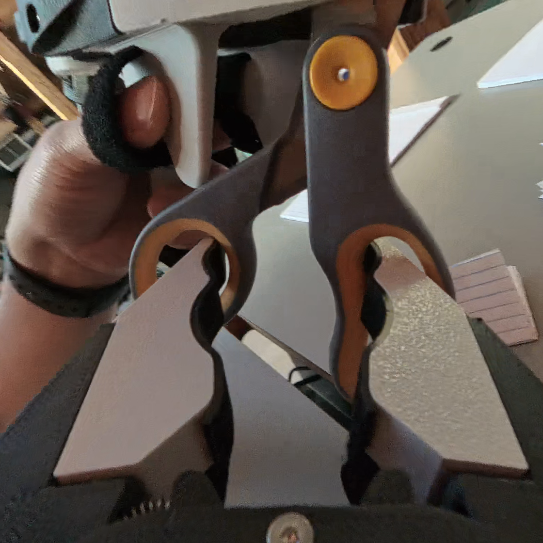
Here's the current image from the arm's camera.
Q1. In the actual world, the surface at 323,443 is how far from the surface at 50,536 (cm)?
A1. I'd say 19 cm.

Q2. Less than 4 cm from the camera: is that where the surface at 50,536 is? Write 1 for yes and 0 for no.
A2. 0

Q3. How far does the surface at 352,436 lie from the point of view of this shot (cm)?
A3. It's 21 cm away.

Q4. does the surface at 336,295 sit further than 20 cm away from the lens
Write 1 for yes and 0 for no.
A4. 0

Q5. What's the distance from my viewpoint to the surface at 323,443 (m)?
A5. I'd say 0.22 m.

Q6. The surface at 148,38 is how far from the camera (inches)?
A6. Maybe 5 in.

